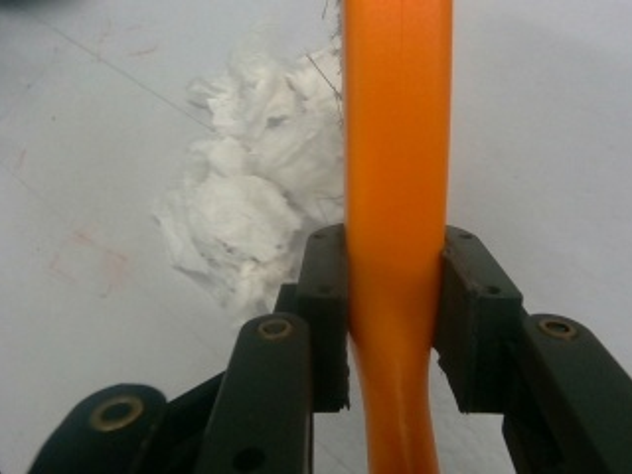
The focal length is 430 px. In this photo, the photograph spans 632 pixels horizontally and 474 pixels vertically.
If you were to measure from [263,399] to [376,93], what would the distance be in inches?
2.31

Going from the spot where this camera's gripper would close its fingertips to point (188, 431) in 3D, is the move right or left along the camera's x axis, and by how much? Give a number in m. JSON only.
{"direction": "left", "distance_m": 0.037}

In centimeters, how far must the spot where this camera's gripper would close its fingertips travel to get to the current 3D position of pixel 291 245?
10.7

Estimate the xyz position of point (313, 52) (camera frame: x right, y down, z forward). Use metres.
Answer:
(-0.001, -0.107, 0.250)

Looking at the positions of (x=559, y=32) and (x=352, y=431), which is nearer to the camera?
(x=352, y=431)

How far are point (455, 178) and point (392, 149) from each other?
5.20 inches

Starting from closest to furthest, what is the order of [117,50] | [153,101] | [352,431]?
[352,431], [153,101], [117,50]

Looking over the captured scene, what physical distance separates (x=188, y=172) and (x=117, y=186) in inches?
1.74

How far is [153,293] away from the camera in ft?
0.752

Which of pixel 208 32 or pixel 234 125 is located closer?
pixel 234 125

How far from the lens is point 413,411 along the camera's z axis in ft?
0.305

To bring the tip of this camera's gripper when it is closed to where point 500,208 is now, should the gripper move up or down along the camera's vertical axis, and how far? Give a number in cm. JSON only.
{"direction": "up", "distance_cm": 2.0}

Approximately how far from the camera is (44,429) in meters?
0.222

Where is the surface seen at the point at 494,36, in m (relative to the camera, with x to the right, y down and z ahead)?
(0.097, -0.108, 0.223)

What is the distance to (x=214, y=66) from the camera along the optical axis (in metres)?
0.268

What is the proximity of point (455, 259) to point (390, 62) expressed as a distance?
41 mm

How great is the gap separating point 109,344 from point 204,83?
0.513 feet

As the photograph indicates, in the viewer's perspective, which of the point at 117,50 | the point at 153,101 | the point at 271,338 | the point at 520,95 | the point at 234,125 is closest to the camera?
the point at 271,338

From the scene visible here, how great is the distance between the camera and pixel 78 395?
222 mm

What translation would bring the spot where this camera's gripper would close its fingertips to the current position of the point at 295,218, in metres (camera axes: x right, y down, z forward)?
(-0.028, -0.016, 0.108)

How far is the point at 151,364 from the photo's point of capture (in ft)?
0.712

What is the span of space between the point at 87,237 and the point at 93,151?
0.056 m

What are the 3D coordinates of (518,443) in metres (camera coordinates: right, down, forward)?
(0.034, 0.035, 0.069)

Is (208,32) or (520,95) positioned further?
(208,32)

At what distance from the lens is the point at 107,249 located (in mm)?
245

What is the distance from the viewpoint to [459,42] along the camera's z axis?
228mm

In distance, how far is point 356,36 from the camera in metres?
0.082
